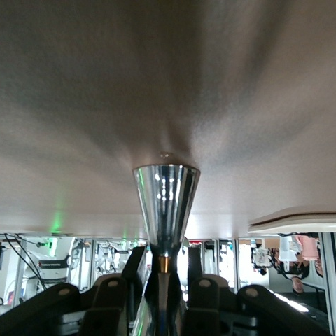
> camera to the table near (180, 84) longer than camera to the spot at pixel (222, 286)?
no
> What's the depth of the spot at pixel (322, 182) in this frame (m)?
0.182 m
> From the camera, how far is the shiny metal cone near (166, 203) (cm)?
14.1 cm
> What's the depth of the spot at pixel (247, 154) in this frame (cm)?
12.4 cm
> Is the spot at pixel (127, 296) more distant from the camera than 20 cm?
no
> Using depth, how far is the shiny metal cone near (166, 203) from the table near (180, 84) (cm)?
8.1 cm
